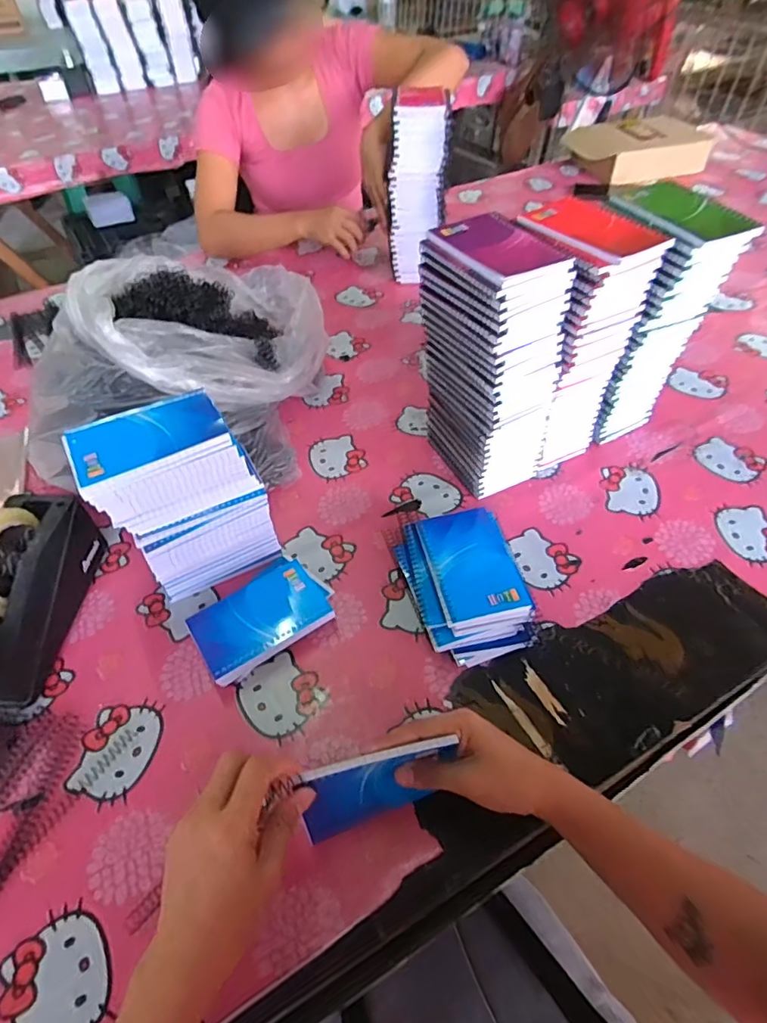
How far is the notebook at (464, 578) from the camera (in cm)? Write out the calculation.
Edges: (451, 513), (493, 623)
Real size ≈ 12.2 cm
Apparent size = √((493 - 451)² + (623 - 513)²) = 118 px
Focal length ≈ 540 px
Distance from the camera = focal length · real size / apparent size = 540 · 12.2 / 118 = 55.8 cm
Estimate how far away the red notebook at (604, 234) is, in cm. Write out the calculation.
Edges: (544, 204), (660, 263)
Real size ≈ 13.0 cm
Apparent size = √((660 - 544)² + (263 - 204)²) = 130 px
Distance from the camera = focal length · real size / apparent size = 540 · 13.0 / 130 = 54.0 cm
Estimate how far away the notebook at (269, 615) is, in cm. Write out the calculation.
Edges: (201, 657), (320, 582)
Real size ≈ 14.9 cm
Apparent size = √((320 - 201)² + (657 - 582)²) = 141 px
Distance from the camera = focal length · real size / apparent size = 540 · 14.9 / 141 = 57.1 cm
